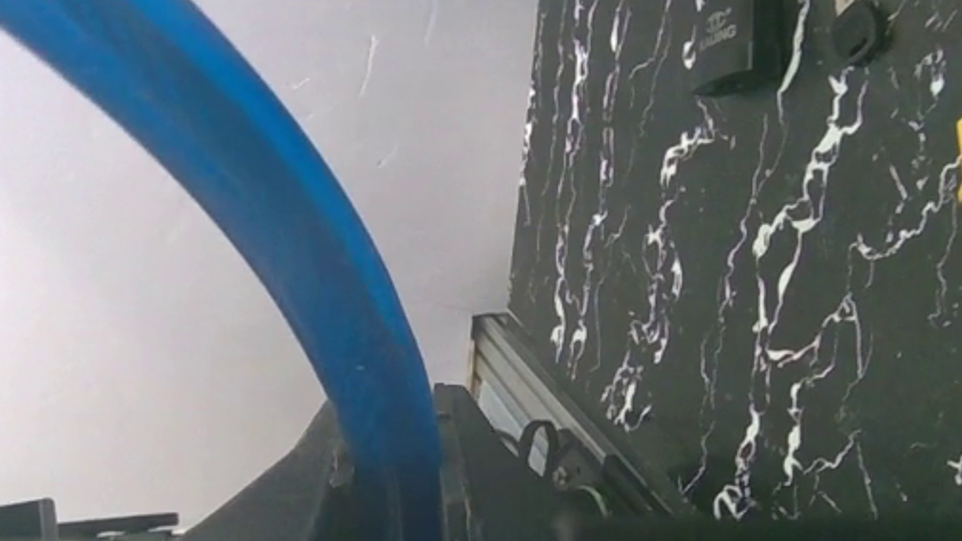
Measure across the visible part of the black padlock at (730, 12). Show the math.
Physical size ≈ 4.3 cm
Opposite edges: (701, 10), (779, 16)
Size in pixels = sqrt((779 - 701)^2 + (16 - 10)^2) = 78 px
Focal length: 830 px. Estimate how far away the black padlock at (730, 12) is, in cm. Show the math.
Depth = focal length * physical size / size in pixels = 830 * 4.3 / 78 = 45.8 cm
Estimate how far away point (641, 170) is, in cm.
58.8
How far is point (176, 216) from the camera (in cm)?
78.7
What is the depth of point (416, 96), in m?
0.807
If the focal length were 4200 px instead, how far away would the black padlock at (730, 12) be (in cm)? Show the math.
Depth = focal length * physical size / size in pixels = 4200 * 4.3 / 78 = 231.5 cm
